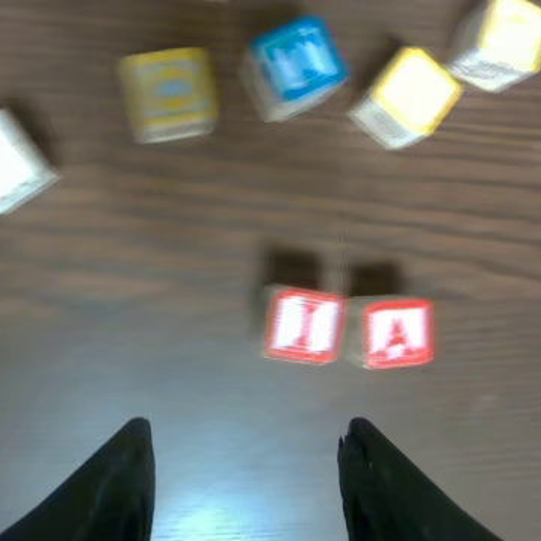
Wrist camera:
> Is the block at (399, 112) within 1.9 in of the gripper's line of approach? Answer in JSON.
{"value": false}
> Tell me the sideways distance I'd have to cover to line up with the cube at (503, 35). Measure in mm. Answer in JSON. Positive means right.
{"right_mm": 120}
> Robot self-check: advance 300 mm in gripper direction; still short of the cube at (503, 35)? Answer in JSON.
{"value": false}
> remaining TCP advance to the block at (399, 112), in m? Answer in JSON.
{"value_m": 0.156}
